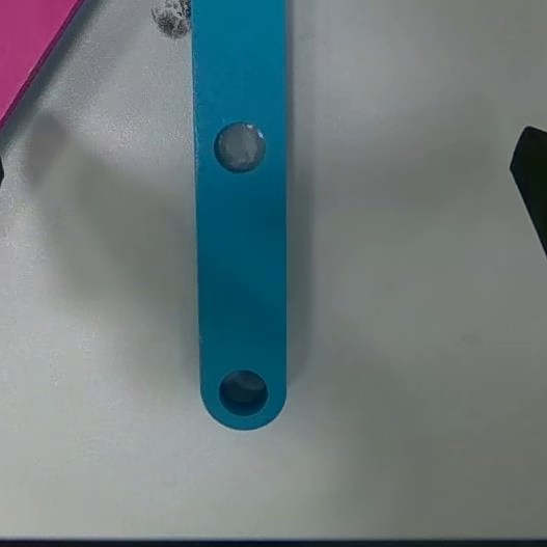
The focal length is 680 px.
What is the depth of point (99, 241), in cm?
14.4
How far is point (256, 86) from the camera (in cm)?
12.9
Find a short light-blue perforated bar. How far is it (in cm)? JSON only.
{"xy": [239, 144], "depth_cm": 13.4}
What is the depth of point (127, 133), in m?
0.140
